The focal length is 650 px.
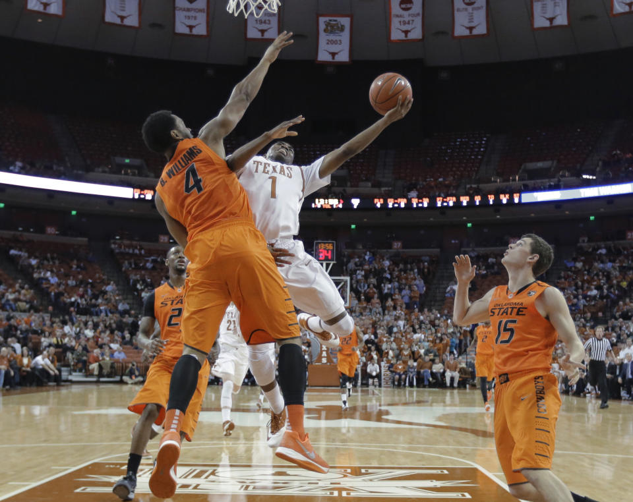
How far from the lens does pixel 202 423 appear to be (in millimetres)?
11016

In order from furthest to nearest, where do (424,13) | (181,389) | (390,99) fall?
(424,13)
(390,99)
(181,389)

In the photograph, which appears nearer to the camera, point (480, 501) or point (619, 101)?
point (480, 501)

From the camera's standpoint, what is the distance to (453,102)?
32.7m

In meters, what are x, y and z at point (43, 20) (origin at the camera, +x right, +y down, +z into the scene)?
(-11.89, -10.05, 28.22)

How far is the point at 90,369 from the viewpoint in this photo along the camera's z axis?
21578 millimetres

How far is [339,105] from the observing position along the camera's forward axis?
32125 mm

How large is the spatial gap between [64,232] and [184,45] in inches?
424

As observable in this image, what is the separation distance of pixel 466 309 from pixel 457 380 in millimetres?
17577

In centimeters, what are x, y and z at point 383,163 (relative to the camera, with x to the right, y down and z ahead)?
(353, -460, 3409)

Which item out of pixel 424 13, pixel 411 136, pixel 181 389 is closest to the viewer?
pixel 181 389

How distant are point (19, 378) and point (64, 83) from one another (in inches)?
682

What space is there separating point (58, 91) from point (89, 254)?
8.06 metres

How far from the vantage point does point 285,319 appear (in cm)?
398

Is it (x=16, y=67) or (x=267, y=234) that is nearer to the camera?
(x=267, y=234)

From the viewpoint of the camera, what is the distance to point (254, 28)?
23688 millimetres

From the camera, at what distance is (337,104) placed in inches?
1265

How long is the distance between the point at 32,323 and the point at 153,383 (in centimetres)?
1900

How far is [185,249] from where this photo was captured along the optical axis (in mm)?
4039

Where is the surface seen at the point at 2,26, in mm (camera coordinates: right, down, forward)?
(-13881, -9919, 28578)

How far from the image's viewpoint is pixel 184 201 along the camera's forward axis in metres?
4.09

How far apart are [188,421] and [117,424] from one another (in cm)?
562

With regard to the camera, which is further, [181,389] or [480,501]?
[480,501]
